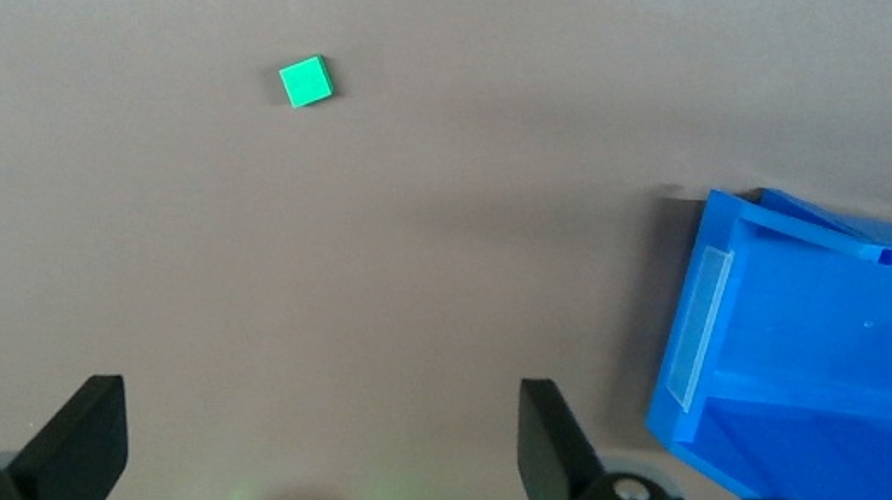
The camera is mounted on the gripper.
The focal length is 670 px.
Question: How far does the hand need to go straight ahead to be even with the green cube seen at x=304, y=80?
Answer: 16.5 in

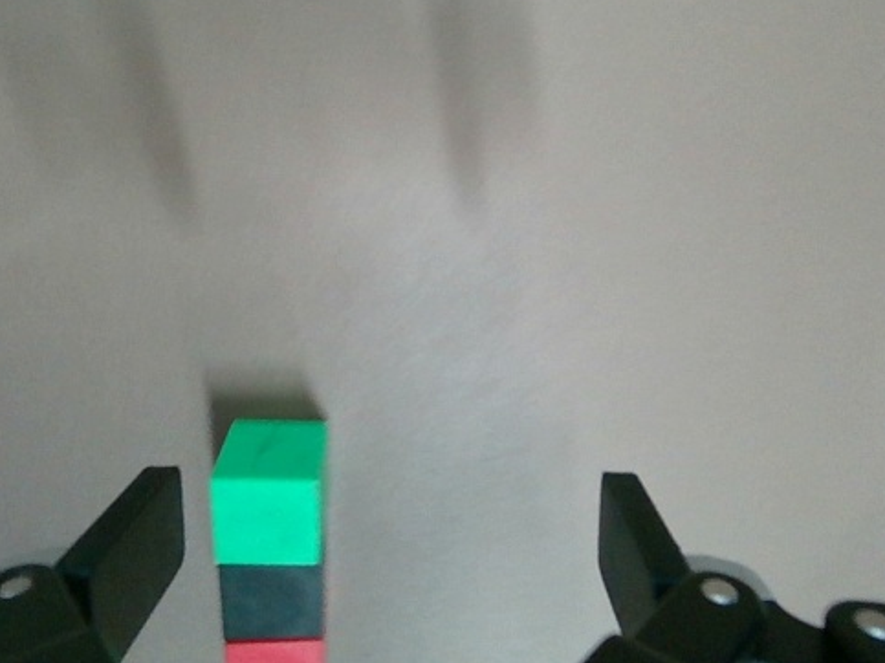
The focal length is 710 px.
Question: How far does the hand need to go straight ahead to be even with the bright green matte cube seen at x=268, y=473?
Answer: 2.7 in

